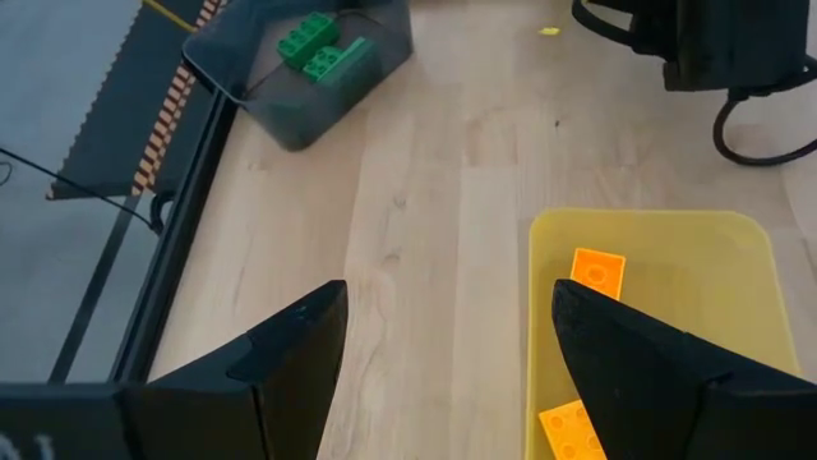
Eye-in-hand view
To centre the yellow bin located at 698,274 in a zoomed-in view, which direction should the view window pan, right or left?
right

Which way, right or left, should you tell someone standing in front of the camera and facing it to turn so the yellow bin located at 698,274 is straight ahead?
left

